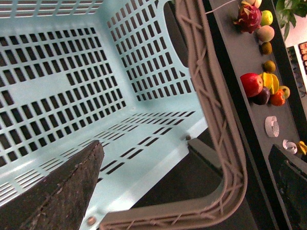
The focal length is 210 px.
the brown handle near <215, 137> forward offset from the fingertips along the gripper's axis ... 11 mm.
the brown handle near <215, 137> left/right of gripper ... Right.
